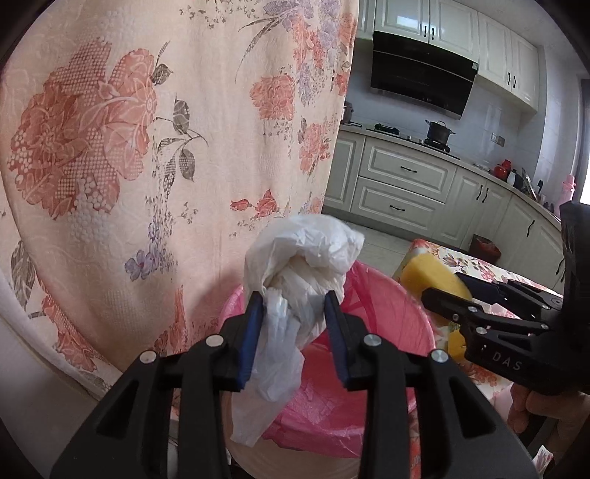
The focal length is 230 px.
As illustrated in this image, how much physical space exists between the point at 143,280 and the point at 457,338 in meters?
0.386

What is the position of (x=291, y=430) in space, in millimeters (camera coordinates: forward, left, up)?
(128, 2, -141)

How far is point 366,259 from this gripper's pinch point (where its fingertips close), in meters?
1.446

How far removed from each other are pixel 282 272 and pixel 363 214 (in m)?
1.780

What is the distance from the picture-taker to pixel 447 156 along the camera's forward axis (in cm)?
128.0

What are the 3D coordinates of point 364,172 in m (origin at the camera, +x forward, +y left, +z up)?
(1.615, -0.542, 0.536)

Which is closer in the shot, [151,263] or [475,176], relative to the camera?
[151,263]

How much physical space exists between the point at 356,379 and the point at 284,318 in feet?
0.177

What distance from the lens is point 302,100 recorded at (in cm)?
34.3

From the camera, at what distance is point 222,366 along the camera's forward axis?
0.219 ft

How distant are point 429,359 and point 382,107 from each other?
2233 millimetres

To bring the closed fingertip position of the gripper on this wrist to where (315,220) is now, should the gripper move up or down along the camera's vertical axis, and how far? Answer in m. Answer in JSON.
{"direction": "up", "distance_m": 0.047}

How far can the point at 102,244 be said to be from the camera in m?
0.091

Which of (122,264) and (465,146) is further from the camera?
(465,146)

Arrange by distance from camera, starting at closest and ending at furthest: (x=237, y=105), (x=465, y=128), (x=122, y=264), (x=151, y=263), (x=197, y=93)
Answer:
1. (x=122, y=264)
2. (x=151, y=263)
3. (x=197, y=93)
4. (x=237, y=105)
5. (x=465, y=128)

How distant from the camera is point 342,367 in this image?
0.070m

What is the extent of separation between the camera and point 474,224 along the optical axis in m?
1.412

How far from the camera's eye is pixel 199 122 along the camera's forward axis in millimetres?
169

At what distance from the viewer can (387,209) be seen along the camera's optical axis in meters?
1.683

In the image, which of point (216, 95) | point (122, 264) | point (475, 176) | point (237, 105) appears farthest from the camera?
point (475, 176)

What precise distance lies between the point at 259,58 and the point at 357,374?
11.54 inches

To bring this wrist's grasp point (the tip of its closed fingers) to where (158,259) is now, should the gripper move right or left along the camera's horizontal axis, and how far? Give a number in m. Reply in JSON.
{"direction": "left", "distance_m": 0.094}

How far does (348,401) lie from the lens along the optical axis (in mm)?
306

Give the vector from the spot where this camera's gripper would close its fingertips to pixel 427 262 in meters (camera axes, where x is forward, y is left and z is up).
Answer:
(0.031, -0.108, 0.019)

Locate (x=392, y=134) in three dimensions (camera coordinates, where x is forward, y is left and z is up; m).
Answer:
(1.502, -0.767, 0.838)

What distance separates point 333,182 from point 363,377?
5.904 feet

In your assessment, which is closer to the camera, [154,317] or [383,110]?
[154,317]
